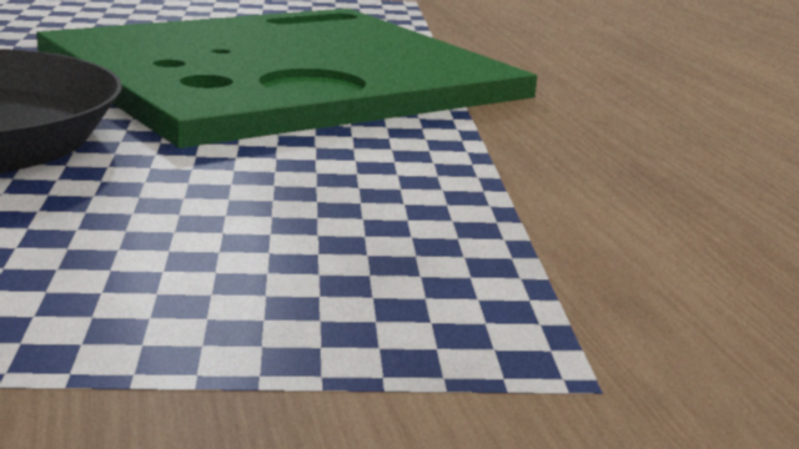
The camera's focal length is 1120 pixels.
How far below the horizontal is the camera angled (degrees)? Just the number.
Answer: 22
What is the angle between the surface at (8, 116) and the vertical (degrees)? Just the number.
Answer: 90
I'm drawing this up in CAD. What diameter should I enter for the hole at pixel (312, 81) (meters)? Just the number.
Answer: 0.043
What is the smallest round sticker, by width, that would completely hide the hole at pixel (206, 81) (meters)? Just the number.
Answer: 0.021
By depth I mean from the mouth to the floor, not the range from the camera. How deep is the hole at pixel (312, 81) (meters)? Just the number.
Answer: 0.004
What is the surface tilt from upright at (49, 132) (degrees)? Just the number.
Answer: 33
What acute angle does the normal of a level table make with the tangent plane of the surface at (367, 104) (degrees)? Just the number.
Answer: 1
